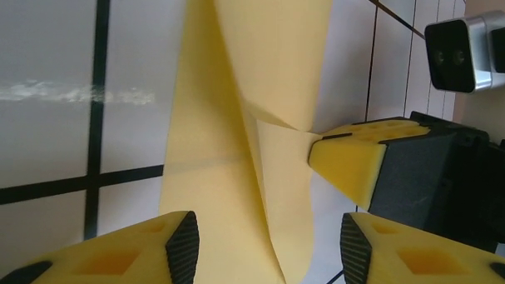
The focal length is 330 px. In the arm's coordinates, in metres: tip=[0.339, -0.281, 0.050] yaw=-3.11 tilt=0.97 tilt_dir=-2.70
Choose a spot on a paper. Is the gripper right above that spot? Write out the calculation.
Paper: at (250, 72)
Where the gripper would land: (180, 194)
Gap right in the picture ≈ 0.037 m
Gap up in the picture ≈ 0.043 m
Picture right, in the arm's axes = (cos(yaw), sin(yaw)) = (cos(-3.11), sin(-3.11)) = (-1.000, -0.032)
Picture up, in the arm's axes = (-sin(yaw), cos(yaw)) = (0.032, -1.000)
Move = gap right × picture right + gap up × picture up = 0.037 × (-1.000, -0.032) + 0.043 × (0.032, -1.000) = (-0.036, -0.044) m
New position = tip + move = (0.339, -0.281) + (-0.036, -0.044) = (0.303, -0.325) m
Distance to move = √((-0.036)² + (-0.044)²) = 0.057 m
Lined up (within 0.02 m)? 0.057 ≥ 0.02, so no
